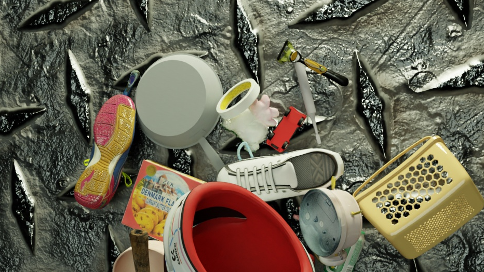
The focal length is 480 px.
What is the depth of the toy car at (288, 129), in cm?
92.4
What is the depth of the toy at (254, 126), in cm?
93.4
